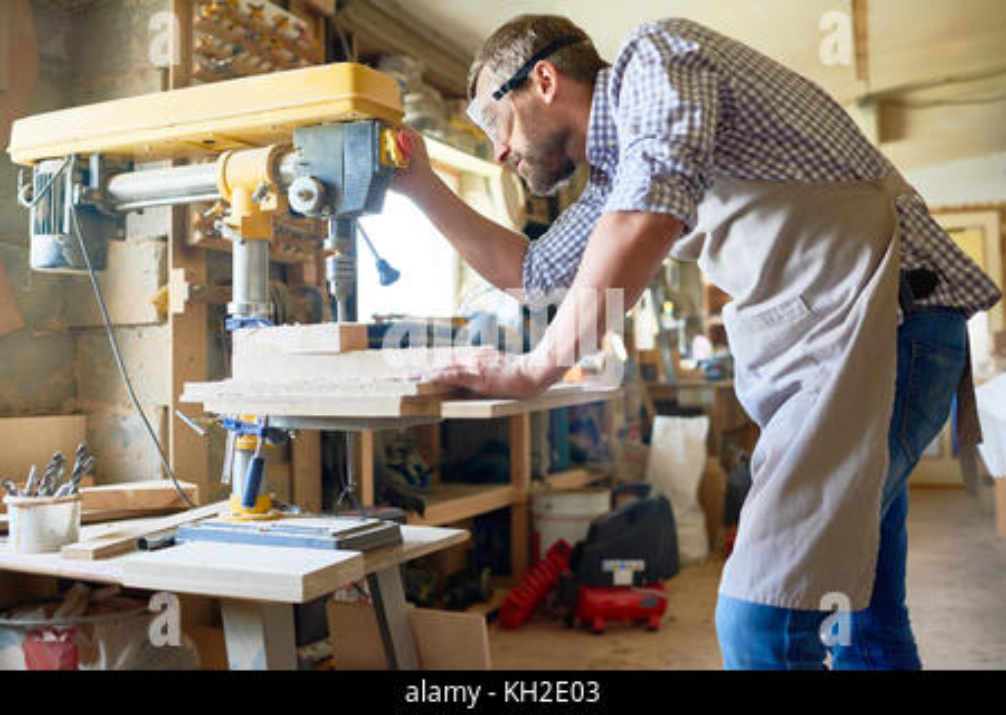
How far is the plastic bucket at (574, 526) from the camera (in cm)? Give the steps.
Edge pixels: (532, 508), (610, 508)
Physical span ≈ 30.9 cm
Span in pixels = 610 - 532 = 78 px
Focal length ≈ 870 px
Depth = focal length * physical span / span in pixels = 870 * 30.9 / 78 = 344.7 cm
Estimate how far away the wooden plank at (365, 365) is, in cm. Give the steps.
Edge pixels: (233, 363), (498, 355)
Physical span ≈ 36.9 cm
Span in pixels = sqrt((498 - 233)^2 + (363 - 355)^2) = 265 px
Depth = focal length * physical span / span in pixels = 870 * 36.9 / 265 = 121.1 cm
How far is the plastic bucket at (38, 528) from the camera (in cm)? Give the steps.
Edge pixels: (8, 524), (80, 524)
Physical span ≈ 11.1 cm
Span in pixels = 80 - 8 = 72 px
Depth = focal length * physical span / span in pixels = 870 * 11.1 / 72 = 134.1 cm
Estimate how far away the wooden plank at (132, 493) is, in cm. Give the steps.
Edge pixels: (81, 499), (198, 492)
Physical span ≈ 21.8 cm
Span in pixels = sqrt((198 - 81)^2 + (499 - 492)^2) = 117 px
Depth = focal length * physical span / span in pixels = 870 * 21.8 / 117 = 162.1 cm
